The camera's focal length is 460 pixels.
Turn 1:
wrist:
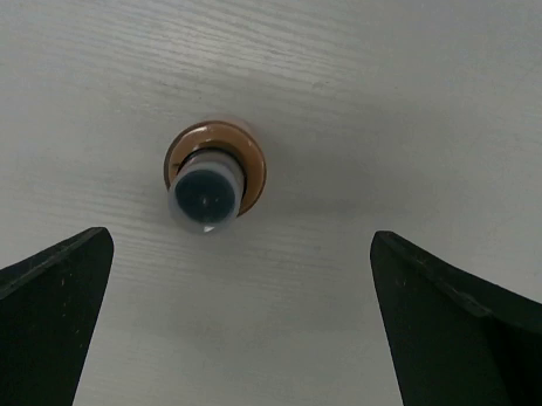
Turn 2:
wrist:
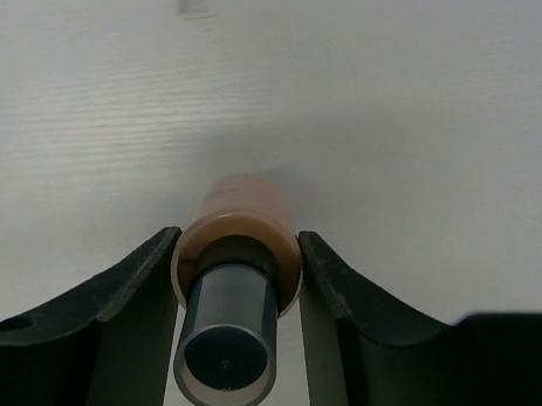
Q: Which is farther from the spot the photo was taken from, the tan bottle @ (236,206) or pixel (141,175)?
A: Pixel (141,175).
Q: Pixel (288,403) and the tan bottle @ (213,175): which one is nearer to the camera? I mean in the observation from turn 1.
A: The tan bottle @ (213,175) is the nearer one.
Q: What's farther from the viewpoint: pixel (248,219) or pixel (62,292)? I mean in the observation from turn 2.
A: That's pixel (62,292).
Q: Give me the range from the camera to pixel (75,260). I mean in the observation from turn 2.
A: Approximately 0.221 m.
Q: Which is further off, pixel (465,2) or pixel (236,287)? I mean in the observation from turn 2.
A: It's pixel (465,2).
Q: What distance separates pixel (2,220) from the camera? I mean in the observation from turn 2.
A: That's 0.214 m.
